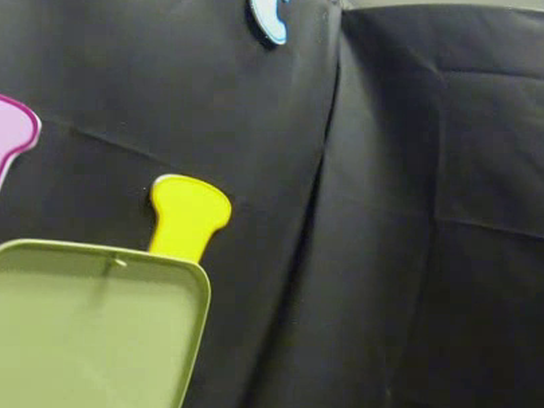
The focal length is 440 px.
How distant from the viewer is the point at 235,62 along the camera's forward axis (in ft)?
2.211

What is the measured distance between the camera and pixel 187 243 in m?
0.577

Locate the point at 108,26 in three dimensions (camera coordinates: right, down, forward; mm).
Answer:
(-164, -251, 450)

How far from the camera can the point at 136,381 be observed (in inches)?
11.25

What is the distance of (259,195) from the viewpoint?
2.480ft

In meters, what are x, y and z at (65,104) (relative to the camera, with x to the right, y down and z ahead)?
(-0.201, -0.131, 0.407)

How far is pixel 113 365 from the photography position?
26.9 centimetres

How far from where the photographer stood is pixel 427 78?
926mm

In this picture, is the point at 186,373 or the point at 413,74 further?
the point at 413,74

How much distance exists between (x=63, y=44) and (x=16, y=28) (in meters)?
0.057

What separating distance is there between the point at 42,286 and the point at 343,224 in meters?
0.733

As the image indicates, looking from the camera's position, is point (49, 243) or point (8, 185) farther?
point (8, 185)

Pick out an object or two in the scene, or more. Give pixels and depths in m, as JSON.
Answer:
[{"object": "garbage bin", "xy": [83, 368], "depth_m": 0.250}]

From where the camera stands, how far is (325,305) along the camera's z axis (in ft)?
2.803

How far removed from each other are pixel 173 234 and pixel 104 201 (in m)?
0.121

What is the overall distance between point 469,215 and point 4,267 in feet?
2.600

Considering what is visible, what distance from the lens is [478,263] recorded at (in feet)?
2.453

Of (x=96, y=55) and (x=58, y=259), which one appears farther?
(x=96, y=55)
